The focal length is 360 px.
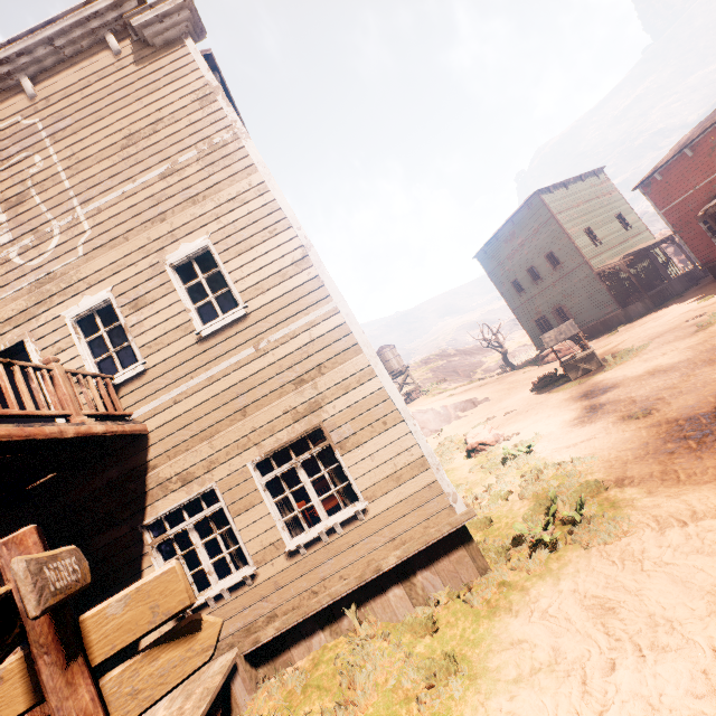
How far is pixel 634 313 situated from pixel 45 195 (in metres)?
29.6

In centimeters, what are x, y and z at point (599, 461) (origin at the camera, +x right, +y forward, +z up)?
(484, 718, -208)

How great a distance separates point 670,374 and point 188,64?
13.8 m

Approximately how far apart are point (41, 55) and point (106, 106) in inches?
67.9

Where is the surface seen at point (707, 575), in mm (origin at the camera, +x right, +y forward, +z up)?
(3500, 3584, -2178)

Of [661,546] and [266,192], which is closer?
[661,546]

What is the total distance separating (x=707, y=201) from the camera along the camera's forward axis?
760 inches

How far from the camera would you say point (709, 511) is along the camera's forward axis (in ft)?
14.3

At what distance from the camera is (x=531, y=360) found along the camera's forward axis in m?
36.5

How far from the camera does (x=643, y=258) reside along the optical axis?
26562mm

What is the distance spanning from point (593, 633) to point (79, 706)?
4347mm

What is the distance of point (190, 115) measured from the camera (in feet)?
23.1

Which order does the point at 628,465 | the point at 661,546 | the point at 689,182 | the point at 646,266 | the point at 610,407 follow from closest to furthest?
the point at 661,546
the point at 628,465
the point at 610,407
the point at 689,182
the point at 646,266

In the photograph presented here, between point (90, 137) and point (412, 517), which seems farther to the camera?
point (90, 137)

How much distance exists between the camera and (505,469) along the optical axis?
959 centimetres

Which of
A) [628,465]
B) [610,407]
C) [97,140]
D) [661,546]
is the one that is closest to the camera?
[661,546]

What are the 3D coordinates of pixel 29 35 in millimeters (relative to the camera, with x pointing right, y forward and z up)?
(-6539, 7129, 6427)

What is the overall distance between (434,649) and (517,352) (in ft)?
161

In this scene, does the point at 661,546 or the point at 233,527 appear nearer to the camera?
the point at 661,546

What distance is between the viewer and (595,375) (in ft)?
47.6

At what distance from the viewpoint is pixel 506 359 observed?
131 feet

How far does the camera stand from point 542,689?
337 centimetres

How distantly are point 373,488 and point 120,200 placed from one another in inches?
277
